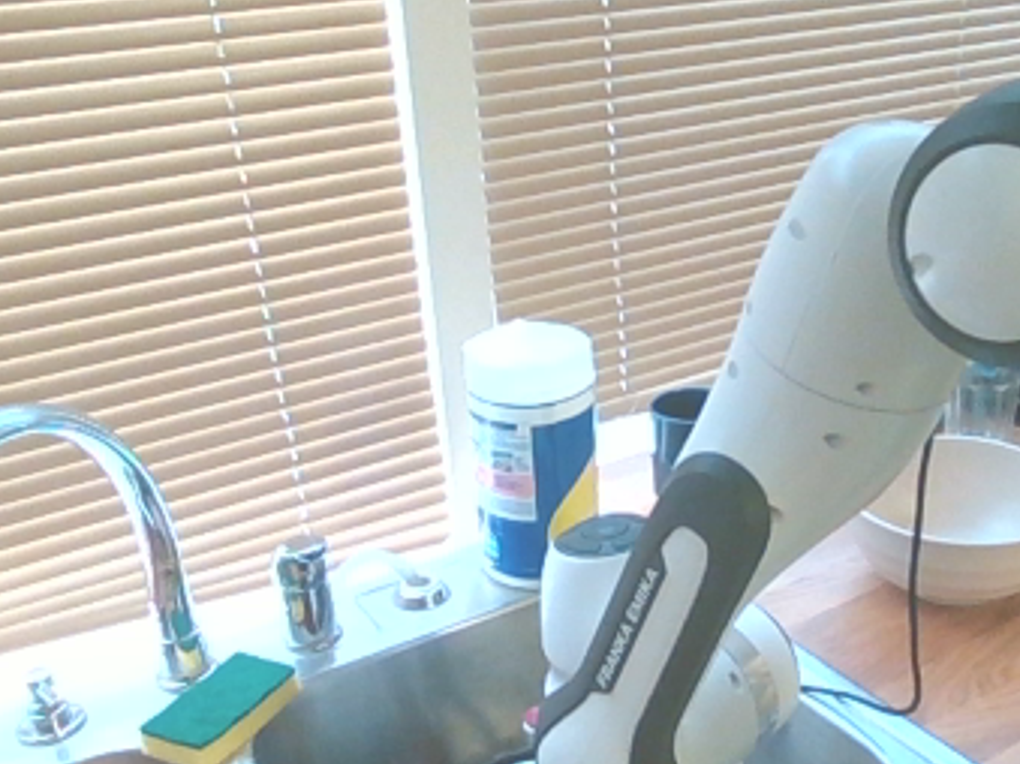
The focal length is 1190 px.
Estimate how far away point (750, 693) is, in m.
0.693
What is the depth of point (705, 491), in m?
0.572
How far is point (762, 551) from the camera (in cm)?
57.1
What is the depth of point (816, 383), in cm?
55.2
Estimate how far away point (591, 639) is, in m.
0.746
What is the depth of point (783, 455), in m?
0.564
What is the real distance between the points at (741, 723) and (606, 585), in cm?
11.7
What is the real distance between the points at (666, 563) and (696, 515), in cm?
3.3
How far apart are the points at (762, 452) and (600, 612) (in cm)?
21.4
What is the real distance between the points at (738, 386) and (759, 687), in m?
0.212
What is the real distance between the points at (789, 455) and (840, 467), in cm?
2.5
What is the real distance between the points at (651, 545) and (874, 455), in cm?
11.8
